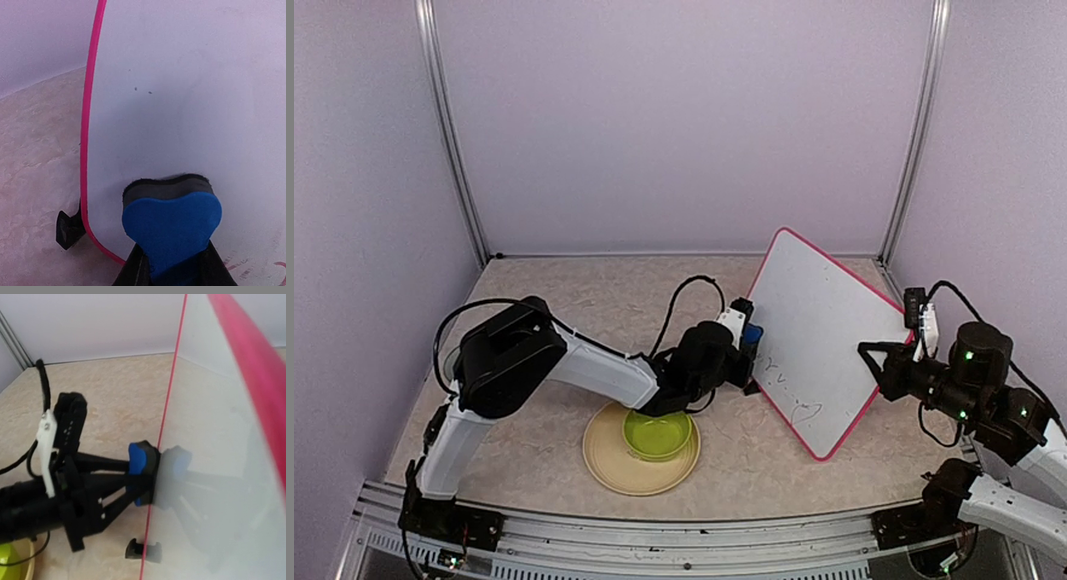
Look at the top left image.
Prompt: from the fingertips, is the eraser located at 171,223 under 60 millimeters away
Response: yes

